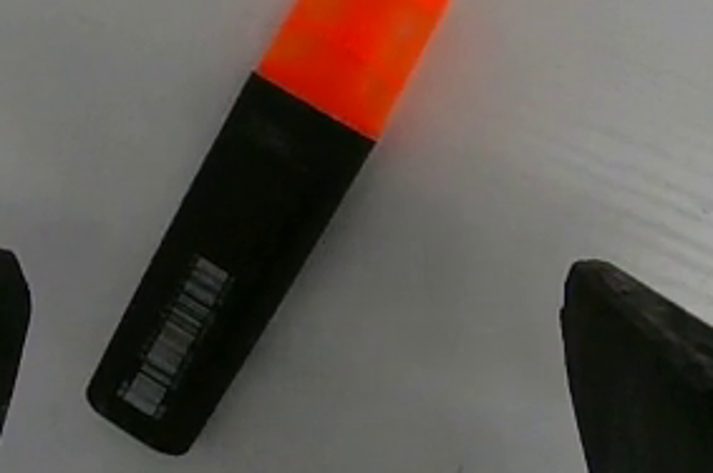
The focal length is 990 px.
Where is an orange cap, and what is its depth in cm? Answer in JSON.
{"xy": [361, 21], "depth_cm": 18.0}
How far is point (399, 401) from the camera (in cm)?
19.1
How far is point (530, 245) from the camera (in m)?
0.188
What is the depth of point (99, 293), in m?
0.201
